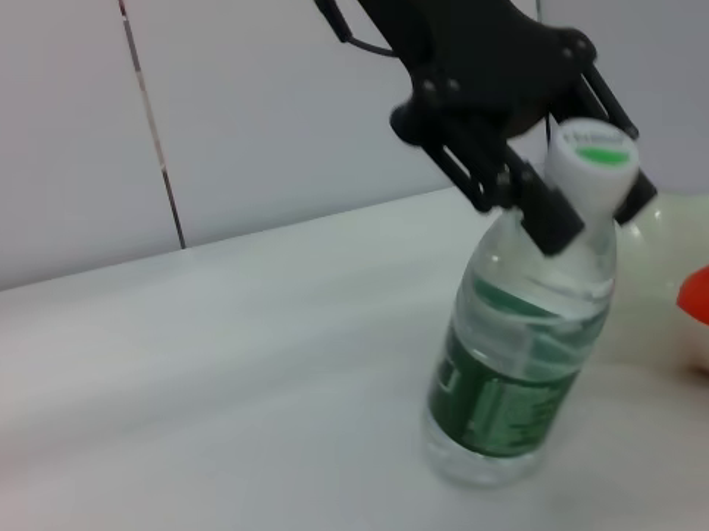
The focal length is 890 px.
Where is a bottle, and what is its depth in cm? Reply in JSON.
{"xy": [529, 316], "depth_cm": 34.1}
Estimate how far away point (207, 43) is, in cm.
81.2
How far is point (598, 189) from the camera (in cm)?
31.9
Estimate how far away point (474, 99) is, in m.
0.317
